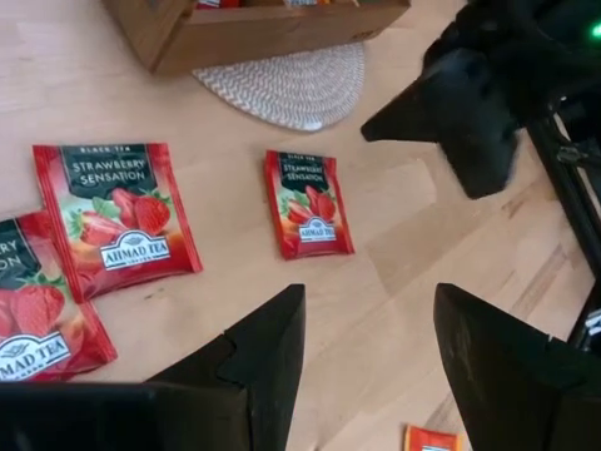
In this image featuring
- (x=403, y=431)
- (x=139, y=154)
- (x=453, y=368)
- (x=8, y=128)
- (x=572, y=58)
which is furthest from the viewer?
(x=403, y=431)

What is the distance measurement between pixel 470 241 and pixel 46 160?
36.5cm

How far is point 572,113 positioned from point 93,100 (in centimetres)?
92.9

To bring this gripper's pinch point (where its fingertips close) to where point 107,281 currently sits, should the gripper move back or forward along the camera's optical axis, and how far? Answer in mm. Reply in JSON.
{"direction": "forward", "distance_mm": 86}

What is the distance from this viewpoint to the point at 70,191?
0.649 feet

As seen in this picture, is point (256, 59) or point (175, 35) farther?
point (256, 59)

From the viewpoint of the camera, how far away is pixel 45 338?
175mm

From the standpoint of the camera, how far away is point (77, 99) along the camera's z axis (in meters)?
0.22

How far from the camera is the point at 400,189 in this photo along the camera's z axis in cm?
36.1

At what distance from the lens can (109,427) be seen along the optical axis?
0.122ft

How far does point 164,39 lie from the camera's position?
214 mm

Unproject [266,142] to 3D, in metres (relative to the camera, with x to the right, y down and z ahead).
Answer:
(-0.023, -0.058, 0.283)

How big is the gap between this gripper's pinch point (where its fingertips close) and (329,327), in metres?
0.17

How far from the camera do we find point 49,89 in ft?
0.69

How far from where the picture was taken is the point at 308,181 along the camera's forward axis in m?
0.29

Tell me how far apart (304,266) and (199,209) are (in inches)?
3.10

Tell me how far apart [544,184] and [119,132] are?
0.58 m

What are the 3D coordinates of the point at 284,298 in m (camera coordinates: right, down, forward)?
(-0.004, 0.017, 0.097)

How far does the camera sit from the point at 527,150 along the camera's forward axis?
1.891 ft

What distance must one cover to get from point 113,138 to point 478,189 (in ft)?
0.61

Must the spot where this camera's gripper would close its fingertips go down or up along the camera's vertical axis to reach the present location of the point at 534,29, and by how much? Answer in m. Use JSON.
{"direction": "up", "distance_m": 0.108}

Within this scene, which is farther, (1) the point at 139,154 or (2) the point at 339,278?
(2) the point at 339,278

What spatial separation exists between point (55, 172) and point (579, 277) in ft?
2.10

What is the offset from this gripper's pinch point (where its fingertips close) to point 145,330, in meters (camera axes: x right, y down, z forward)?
(-0.091, 0.031, 0.093)

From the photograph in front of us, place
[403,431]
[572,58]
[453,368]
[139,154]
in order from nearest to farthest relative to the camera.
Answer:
[453,368] < [572,58] < [139,154] < [403,431]

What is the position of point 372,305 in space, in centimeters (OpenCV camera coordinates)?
(5.4, 5.9, 29.8)

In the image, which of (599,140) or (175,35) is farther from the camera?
(599,140)
